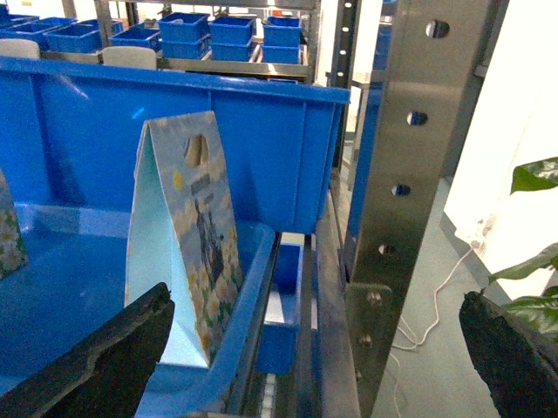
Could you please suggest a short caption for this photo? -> Blue bins on a metal rack
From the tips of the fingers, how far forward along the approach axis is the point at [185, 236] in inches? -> 3.9 inches
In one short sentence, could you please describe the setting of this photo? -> It is an indoor space with a metal rack holding blue containers, next to a white wall.
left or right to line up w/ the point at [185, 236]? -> left
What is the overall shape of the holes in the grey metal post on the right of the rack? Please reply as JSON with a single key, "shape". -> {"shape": "round"}
